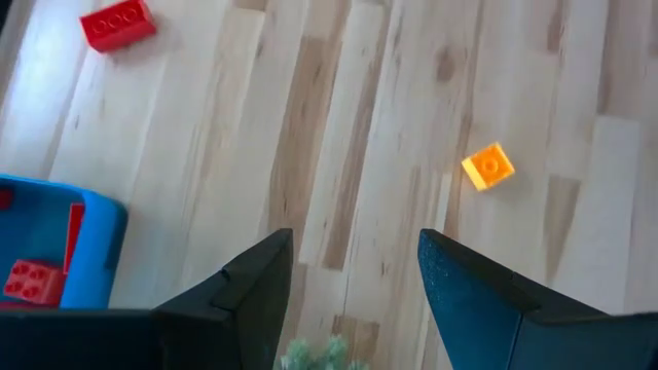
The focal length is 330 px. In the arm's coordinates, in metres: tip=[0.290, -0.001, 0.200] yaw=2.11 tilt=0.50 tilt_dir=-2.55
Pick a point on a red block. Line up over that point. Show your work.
Red block: at (35, 282)
Going straight down, the gripper lands at: (349, 241)
Offset right in the image ≈ -0.288 m
Offset up in the image ≈ -0.036 m
Image right, in the arm's axes = (cos(yaw), sin(yaw)) = (cos(2.11), sin(2.11)) = (-0.513, 0.858)
Image up, in the arm's axes = (-sin(yaw), cos(yaw)) = (-0.858, -0.513)
Move = offset right * image right + offset up * image up = -0.288 * (-0.513, 0.858) + (-0.036) * (-0.858, -0.513) = (0.179, -0.229) m
Target = tip + move = (0.290, -0.001) + (0.179, -0.229) = (0.469, -0.230) m
Distance to move = sqrt(0.179^2 + (-0.229)^2) = 0.291 m
Lined up already (within 0.02 m)? 0.291 >= 0.02, so no
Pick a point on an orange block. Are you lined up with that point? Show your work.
Orange block: at (487, 165)
Going straight down, the gripper lands at: (349, 241)
Offset right in the image ≈ 0.131 m
Offset up in the image ≈ 0.069 m
Image right, in the arm's axes = (cos(yaw), sin(yaw)) = (cos(2.11), sin(2.11)) = (-0.513, 0.858)
Image up, in the arm's axes = (-sin(yaw), cos(yaw)) = (-0.858, -0.513)
Move = offset right * image right + offset up * image up = 0.131 * (-0.513, 0.858) + 0.069 * (-0.858, -0.513) = (-0.126, 0.077) m
Target = tip + move = (0.290, -0.001) + (-0.126, 0.077) = (0.164, 0.076) m
Distance to move = sqrt((-0.126)^2 + 0.077^2) = 0.148 m
Lined up (within 0.02 m)? 0.148 >= 0.02, so no
